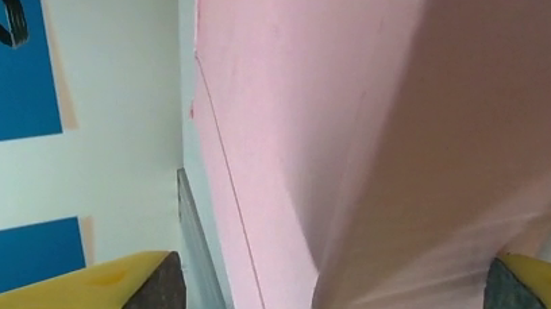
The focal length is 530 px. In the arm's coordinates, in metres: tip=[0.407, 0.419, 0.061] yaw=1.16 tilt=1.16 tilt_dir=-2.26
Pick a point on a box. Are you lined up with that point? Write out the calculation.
Box: pixel (439, 101)
Where the gripper would land, going straight down: (334, 277)
Gap right in the image: about 0.026 m
Gap up in the image: about 0.038 m
Image right, in the arm's axes = (cos(yaw), sin(yaw)) = (cos(1.16), sin(1.16)) = (0.399, 0.917)
Image up, in the arm's axes = (-sin(yaw), cos(yaw)) = (-0.917, 0.399)
Move = gap right * image right + gap up * image up = 0.026 * (0.399, 0.917) + 0.038 * (-0.917, 0.399) = (-0.024, 0.039) m
Target = tip + move = (0.407, 0.419) + (-0.024, 0.039) = (0.383, 0.458) m
Length of the move = sqrt((-0.024)^2 + 0.039^2) = 0.046 m
Lined up (within 0.02 m)? 0.046 >= 0.02, so no
